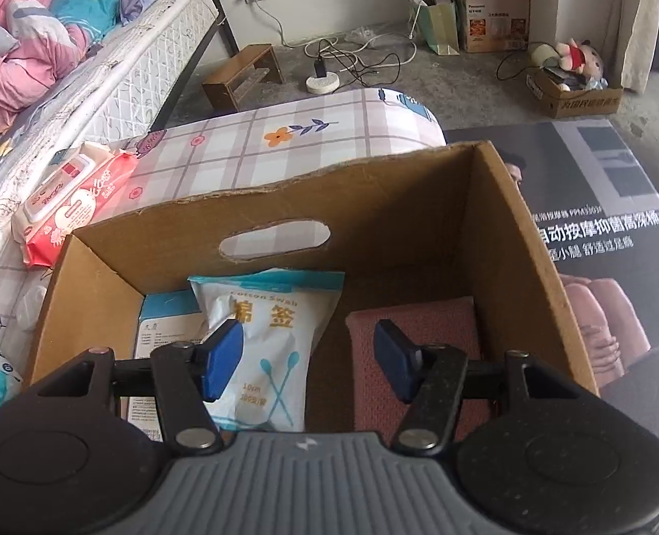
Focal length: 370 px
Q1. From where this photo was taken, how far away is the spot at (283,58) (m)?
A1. 1.50

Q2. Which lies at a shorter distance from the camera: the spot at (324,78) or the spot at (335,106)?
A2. spot at (335,106)

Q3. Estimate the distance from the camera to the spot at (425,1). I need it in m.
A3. 1.23

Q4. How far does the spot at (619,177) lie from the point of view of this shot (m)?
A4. 0.36

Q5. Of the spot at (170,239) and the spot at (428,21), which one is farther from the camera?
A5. spot at (428,21)

